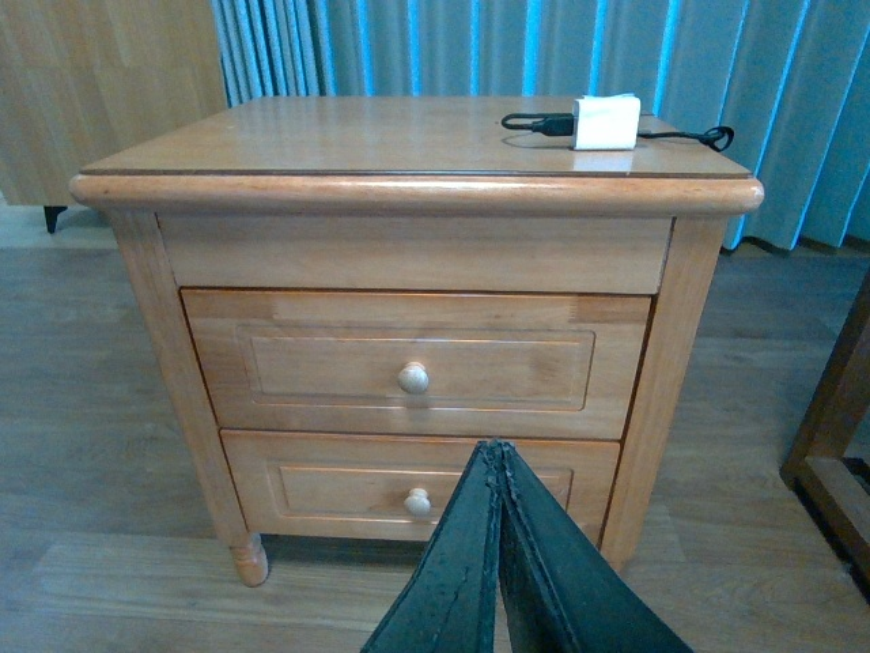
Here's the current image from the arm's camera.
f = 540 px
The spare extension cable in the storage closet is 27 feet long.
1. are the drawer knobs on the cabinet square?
No, the drawer knobs are round.
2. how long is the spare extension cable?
27 feet
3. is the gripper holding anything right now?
No, the dark pointed tip at the bottom of the view isn't holding anything.
4. How far is it from the fingertips to the white charger block at x=608, y=121? Report lengths in cm. Just the number.
38.5
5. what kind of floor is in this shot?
It's a wood-plank style floor.
